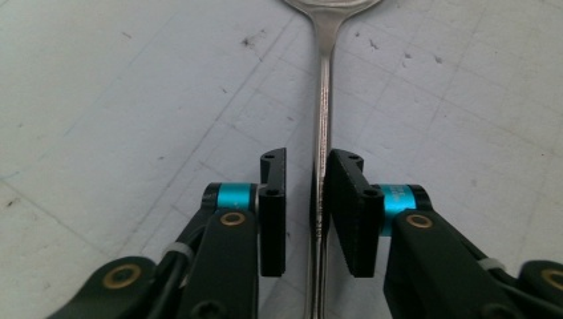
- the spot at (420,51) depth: 0.14 meters
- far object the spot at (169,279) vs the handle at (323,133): The handle at (323,133)
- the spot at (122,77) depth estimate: 0.13 meters
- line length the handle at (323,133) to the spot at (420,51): 0.07 meters
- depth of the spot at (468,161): 0.12 meters
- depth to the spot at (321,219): 0.10 meters
